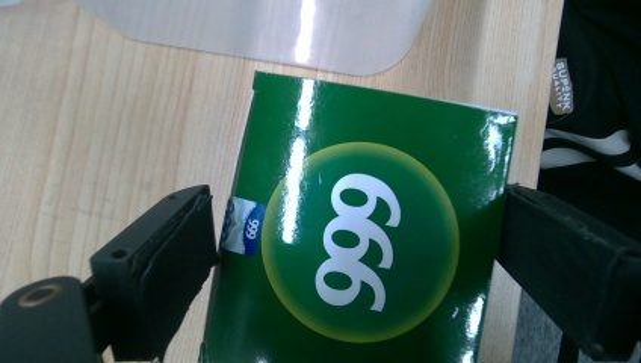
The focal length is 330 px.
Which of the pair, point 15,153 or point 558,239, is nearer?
point 558,239

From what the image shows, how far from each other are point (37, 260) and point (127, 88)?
10.6 cm

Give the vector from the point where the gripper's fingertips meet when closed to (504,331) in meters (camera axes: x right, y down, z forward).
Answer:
(0.079, 0.065, 0.043)

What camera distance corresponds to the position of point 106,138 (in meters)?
0.178

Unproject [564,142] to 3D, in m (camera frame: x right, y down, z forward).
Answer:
(0.200, -0.032, 0.267)

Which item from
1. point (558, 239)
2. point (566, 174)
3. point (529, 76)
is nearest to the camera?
point (558, 239)

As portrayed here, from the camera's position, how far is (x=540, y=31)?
16.6 cm

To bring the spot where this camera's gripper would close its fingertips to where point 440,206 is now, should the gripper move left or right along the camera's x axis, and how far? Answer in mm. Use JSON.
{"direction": "right", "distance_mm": 19}

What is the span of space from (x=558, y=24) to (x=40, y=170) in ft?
0.938

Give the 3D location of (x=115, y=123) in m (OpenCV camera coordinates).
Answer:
(-0.112, -0.032, 0.178)

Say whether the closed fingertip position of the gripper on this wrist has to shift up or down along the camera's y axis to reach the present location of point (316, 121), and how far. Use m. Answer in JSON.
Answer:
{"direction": "up", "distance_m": 0.022}

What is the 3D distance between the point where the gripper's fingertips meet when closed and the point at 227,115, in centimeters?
9.4

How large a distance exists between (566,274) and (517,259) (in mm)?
13

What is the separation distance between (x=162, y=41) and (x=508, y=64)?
0.602 ft

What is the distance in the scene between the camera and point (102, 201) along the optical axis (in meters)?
0.176

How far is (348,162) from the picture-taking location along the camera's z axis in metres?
0.079

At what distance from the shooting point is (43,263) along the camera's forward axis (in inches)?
6.96

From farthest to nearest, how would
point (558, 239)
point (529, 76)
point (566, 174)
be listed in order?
point (566, 174)
point (529, 76)
point (558, 239)

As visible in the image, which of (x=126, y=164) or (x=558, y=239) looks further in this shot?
(x=126, y=164)

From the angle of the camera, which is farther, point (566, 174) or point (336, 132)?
point (566, 174)

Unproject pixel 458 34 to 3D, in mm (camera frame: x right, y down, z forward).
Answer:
(72, -77, 169)

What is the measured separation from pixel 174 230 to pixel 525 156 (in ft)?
0.538

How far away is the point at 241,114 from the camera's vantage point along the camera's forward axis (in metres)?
0.173

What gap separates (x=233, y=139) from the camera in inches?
6.80

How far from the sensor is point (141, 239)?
0.065 metres

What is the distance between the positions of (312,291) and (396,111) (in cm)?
4.8

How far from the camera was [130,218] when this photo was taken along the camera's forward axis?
0.175m
